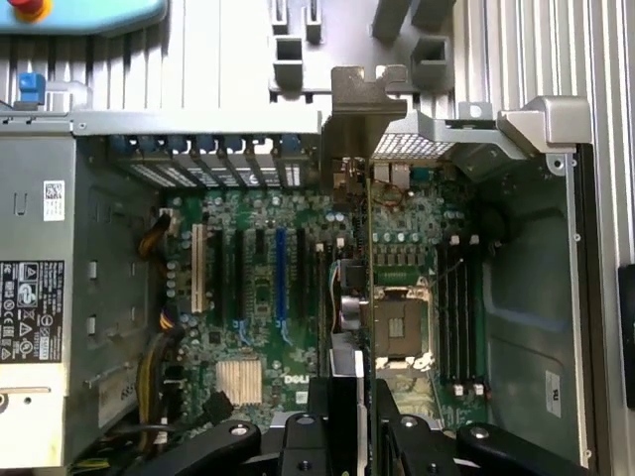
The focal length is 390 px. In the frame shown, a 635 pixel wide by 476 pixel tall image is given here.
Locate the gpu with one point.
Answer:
(367, 248)

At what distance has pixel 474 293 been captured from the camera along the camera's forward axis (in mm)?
402

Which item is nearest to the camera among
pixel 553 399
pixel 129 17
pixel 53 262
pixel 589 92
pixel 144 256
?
pixel 53 262

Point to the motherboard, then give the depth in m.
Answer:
(248, 298), 0.395 m

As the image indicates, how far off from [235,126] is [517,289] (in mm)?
269

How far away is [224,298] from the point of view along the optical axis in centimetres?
39.3

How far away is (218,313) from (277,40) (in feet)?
0.915

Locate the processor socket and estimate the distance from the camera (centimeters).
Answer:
[401,321], 39.6 centimeters

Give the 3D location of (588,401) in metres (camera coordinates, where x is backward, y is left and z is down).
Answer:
(-0.248, -0.175, 0.102)

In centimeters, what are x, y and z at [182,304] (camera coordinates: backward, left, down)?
(-38.8, 13.4, 6.2)

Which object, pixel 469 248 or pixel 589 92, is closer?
pixel 469 248

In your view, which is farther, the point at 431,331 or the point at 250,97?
the point at 250,97

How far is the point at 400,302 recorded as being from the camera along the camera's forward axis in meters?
0.398

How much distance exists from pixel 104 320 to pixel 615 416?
1.699ft

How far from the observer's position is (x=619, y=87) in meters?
0.444

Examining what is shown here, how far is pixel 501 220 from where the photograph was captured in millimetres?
358

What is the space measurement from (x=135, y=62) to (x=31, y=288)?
0.962 feet

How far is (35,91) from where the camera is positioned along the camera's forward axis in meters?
0.258

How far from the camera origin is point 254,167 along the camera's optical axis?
0.321m

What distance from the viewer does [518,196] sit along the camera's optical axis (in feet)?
1.086
